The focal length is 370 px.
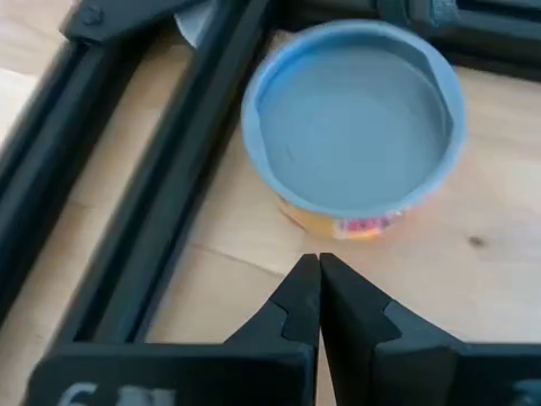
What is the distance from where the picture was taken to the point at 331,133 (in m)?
0.109

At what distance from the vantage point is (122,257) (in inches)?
4.75

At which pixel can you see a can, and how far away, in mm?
[354,129], 108 mm

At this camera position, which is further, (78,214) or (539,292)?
(78,214)

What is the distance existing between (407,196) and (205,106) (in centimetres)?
7.7

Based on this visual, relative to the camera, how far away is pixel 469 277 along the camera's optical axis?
0.118m

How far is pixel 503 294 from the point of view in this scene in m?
0.114

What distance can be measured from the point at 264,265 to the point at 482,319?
2.89 inches

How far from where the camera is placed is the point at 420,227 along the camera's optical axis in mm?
125

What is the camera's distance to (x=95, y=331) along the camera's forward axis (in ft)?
0.382

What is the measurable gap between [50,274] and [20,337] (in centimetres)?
2.4

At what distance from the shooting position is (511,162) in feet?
0.414

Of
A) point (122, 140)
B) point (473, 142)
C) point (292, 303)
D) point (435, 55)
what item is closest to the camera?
point (292, 303)

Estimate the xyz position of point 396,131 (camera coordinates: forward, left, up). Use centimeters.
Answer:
(10.5, -3.7, 2.1)

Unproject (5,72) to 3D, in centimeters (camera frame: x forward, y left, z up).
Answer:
(17.6, 12.6, 6.2)

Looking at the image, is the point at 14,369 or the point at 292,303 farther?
the point at 14,369

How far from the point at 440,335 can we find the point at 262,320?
1.19 inches

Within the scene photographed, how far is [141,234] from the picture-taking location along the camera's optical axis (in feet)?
0.403
